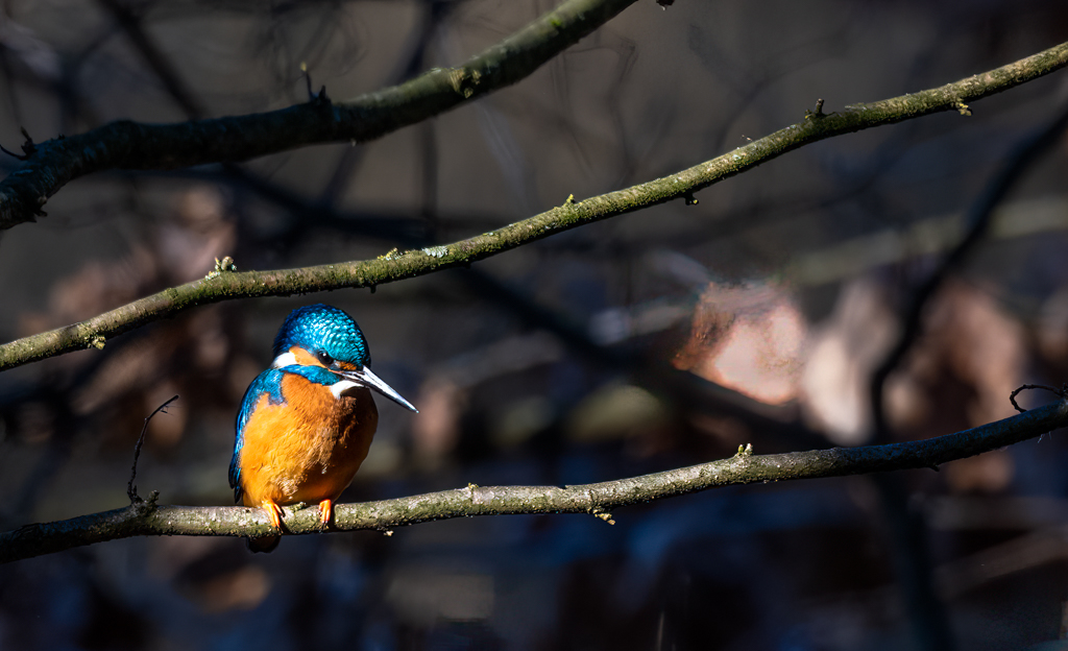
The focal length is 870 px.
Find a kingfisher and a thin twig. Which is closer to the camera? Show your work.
Kingfisher: at (307, 419), depth: about 41.0 cm
Thin twig: at (138, 452), depth: about 34.1 cm
Compare the depths: 34.1 < 41.0
Closer: thin twig
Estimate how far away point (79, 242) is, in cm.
57.0
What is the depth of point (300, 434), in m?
0.409
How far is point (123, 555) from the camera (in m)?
0.593
